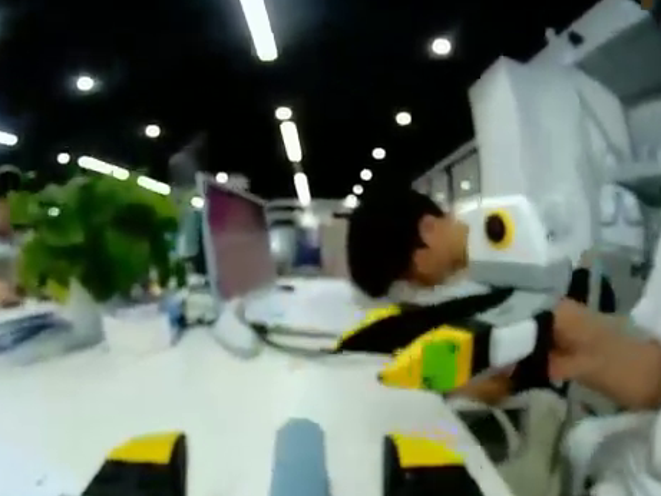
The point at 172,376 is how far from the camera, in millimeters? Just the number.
262
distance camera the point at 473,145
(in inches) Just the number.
162.6
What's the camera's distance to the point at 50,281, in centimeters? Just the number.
30.3
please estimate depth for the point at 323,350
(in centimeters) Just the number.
35.9
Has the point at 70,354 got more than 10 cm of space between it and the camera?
Yes.
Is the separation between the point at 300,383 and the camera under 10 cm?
No.
